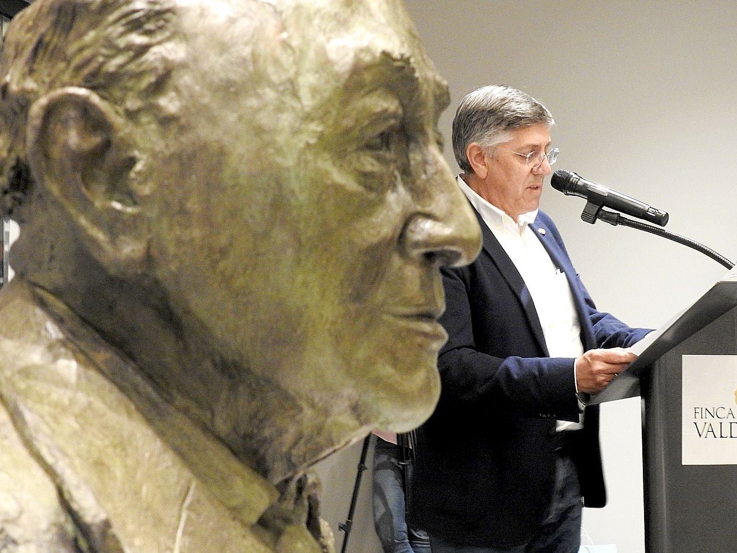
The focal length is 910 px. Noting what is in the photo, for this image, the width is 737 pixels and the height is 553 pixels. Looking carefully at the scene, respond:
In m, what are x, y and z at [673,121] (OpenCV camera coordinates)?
(1.15, -0.58, 3.42)

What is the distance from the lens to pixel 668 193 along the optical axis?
341cm

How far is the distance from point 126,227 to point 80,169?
6cm

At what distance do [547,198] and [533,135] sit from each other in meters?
1.47

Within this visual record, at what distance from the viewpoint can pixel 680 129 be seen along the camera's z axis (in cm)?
341

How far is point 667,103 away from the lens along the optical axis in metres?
3.43

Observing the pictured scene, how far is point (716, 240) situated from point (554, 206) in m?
0.61

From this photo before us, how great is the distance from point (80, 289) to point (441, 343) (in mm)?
305

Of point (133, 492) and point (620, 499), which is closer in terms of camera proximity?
point (133, 492)

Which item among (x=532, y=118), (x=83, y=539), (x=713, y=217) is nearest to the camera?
(x=83, y=539)

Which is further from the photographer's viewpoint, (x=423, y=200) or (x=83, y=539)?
(x=423, y=200)

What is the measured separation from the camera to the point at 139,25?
0.69 metres

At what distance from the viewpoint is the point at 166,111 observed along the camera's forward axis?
0.69 m

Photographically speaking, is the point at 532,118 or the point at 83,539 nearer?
the point at 83,539

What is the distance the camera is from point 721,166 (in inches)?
133

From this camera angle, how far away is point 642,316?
3448mm

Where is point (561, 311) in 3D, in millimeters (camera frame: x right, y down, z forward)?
(435, 79, 2052)

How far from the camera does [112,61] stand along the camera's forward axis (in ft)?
2.26

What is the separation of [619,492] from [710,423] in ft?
7.28

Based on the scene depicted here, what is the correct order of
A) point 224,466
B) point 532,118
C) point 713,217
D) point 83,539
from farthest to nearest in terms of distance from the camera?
point 713,217 > point 532,118 > point 224,466 > point 83,539

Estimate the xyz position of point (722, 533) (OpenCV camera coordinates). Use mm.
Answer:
(535, 389, 1377)

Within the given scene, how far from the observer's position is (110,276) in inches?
28.8

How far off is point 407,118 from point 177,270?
8.9 inches
